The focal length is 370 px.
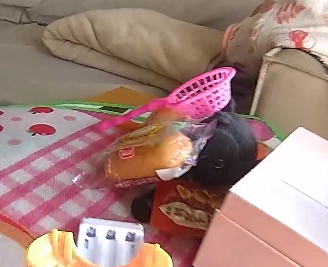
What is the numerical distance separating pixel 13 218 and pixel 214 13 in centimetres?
98.1

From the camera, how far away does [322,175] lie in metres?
0.370

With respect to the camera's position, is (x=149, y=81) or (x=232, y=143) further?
(x=149, y=81)

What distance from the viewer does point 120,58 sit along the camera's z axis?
2.696 feet

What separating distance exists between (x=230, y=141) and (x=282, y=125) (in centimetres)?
20.3

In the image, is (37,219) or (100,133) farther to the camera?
(100,133)

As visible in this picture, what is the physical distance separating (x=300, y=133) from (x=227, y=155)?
0.090 m

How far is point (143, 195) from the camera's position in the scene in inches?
12.20

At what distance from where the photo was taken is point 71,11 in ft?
4.274

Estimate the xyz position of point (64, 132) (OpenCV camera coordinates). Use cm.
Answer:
(-11.0, -0.3, 41.1)

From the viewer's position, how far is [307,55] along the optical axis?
1.701ft

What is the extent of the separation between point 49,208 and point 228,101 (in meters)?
0.208

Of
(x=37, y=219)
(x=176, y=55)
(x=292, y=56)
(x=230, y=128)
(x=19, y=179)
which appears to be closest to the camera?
(x=37, y=219)

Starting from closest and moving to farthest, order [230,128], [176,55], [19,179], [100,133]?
[19,179] < [230,128] < [100,133] < [176,55]

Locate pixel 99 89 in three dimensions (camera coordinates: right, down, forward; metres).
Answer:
(-0.127, -0.090, 0.752)

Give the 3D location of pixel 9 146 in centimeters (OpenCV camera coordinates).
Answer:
(-15.7, 1.1, 36.3)

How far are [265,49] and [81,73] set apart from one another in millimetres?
423

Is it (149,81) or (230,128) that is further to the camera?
(149,81)

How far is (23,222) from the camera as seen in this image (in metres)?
0.274

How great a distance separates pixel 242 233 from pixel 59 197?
16.5cm

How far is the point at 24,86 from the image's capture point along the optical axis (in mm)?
754

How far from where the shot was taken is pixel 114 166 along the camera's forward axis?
322mm

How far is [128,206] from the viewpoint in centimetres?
32.5
